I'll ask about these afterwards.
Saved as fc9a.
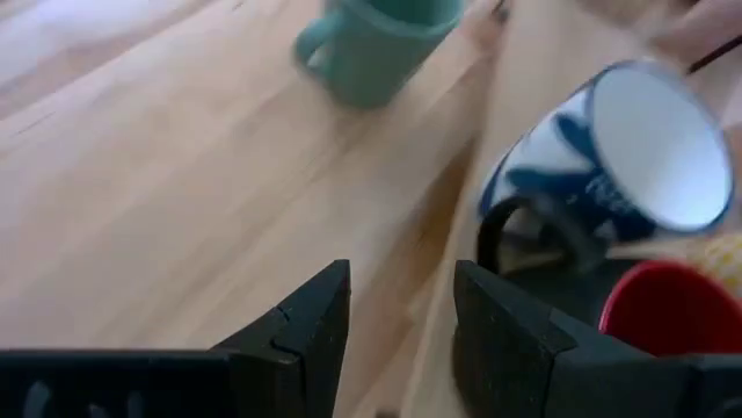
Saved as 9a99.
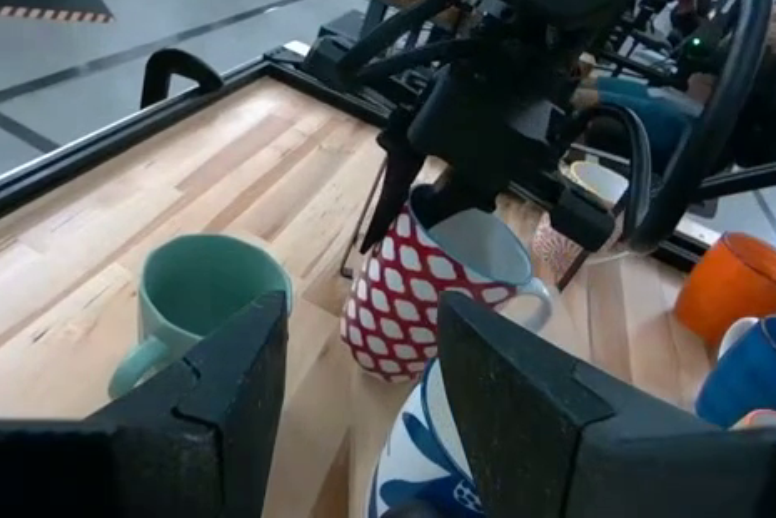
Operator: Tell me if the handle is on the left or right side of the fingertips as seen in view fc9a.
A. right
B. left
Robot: A. right
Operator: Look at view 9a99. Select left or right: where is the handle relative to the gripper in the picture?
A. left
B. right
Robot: A. left
